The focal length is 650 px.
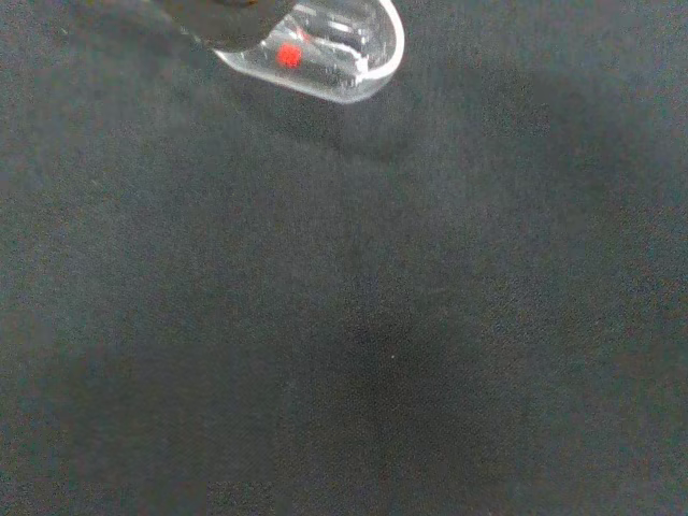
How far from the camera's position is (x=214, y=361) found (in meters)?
0.170

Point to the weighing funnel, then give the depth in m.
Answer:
(328, 48), 0.195 m

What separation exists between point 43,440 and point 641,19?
9.29 inches

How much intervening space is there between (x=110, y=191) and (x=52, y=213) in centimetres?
1.6

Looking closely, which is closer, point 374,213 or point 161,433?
point 161,433

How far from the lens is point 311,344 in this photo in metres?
0.176

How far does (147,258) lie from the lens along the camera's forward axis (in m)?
0.177

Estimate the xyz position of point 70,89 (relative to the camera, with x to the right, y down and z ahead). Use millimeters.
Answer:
(-80, -49, 191)

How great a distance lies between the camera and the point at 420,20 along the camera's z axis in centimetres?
22.3

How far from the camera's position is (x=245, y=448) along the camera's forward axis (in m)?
0.164

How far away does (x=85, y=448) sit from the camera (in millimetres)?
158

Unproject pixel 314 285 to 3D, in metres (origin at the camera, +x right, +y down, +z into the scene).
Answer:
(-0.009, 0.007, 0.182)

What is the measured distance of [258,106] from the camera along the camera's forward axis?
200 mm

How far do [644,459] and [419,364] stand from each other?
66 mm

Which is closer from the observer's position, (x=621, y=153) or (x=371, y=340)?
(x=371, y=340)

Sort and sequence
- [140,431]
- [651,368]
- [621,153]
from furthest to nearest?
[621,153]
[651,368]
[140,431]

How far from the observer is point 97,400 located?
0.162 m

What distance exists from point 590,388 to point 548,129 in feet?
0.277
